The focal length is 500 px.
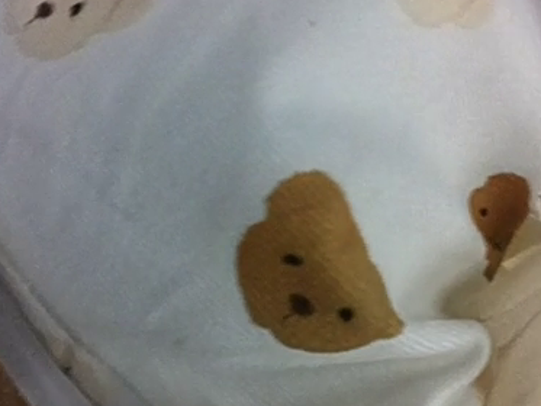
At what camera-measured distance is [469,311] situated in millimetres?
128

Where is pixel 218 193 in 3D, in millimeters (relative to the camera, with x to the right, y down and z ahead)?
(-10, -2, 92)

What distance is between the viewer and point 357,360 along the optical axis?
3.78 inches

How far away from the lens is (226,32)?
9.3 cm

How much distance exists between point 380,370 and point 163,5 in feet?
0.291

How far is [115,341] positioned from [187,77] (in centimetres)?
5.7

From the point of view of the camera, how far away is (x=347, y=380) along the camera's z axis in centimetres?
9.6

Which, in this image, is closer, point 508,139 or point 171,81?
point 171,81

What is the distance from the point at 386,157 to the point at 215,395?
0.198 feet

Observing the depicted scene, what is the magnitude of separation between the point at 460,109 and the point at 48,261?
10.1 centimetres

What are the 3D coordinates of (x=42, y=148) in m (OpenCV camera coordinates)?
(-0.049, -0.012, 0.098)

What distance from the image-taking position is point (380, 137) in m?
0.100

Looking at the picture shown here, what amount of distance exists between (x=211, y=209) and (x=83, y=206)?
28 millimetres

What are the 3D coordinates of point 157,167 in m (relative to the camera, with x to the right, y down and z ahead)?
(-0.022, -0.007, 0.093)

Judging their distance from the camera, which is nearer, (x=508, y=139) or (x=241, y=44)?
(x=241, y=44)

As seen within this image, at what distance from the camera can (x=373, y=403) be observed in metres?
0.096

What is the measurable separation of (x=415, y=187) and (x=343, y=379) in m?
0.044

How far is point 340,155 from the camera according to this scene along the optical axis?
95 millimetres

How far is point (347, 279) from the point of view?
9.2 centimetres

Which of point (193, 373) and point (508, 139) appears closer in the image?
point (193, 373)

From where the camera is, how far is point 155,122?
0.301ft
